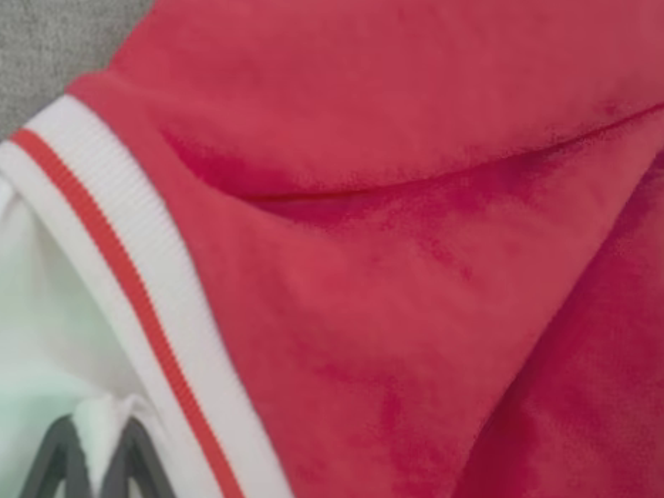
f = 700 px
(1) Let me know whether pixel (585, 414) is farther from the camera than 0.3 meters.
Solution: No
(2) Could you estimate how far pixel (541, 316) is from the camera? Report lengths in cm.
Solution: I'd say 16.5 centimeters.
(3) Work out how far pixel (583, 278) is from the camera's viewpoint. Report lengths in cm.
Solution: 17.9 centimeters or so.
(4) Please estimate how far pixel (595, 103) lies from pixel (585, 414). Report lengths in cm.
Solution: Around 7.2 centimeters, point to point.
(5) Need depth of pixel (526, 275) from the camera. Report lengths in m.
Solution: 0.166 meters from the camera.
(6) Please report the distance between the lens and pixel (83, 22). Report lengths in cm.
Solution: 14.6 centimeters or so.
